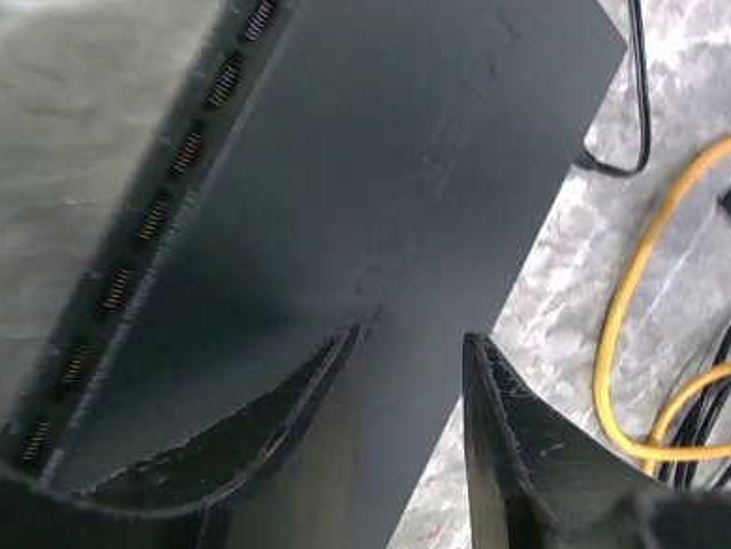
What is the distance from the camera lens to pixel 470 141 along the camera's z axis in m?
0.171

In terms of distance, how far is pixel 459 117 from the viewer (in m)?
0.166

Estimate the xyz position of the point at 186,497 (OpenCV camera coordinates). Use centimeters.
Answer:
(-1.7, 2.1, 7.1)

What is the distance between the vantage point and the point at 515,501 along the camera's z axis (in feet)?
0.215

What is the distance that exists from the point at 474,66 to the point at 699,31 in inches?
6.23

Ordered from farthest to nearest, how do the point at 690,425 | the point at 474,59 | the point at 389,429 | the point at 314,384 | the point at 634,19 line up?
1. the point at 690,425
2. the point at 634,19
3. the point at 389,429
4. the point at 474,59
5. the point at 314,384

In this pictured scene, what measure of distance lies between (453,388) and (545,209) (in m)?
0.055

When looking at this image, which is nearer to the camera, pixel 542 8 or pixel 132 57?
pixel 132 57

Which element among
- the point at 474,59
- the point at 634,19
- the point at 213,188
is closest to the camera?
the point at 213,188

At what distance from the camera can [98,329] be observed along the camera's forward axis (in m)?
0.139

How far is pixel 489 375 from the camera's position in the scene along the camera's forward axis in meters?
0.113

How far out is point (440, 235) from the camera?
0.175 m

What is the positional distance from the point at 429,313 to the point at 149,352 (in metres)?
0.072

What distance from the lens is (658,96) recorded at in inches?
10.53

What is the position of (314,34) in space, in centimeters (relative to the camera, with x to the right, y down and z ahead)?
(-0.9, -4.4, 13.5)

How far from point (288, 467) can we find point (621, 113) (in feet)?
0.701

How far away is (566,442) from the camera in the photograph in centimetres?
8.7

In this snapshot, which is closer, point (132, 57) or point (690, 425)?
point (132, 57)

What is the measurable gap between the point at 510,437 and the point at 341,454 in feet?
0.134

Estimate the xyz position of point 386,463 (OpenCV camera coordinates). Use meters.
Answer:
(0.006, 0.049, 0.191)

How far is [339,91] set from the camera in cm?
14.3

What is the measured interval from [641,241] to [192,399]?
0.205 m

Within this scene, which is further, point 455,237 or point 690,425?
point 690,425
